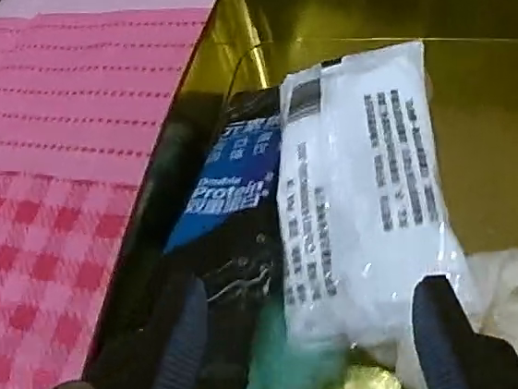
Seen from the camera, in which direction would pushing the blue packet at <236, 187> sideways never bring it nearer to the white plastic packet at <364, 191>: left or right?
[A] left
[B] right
A
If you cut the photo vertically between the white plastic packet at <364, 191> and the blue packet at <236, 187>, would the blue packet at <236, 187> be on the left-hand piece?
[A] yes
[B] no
A
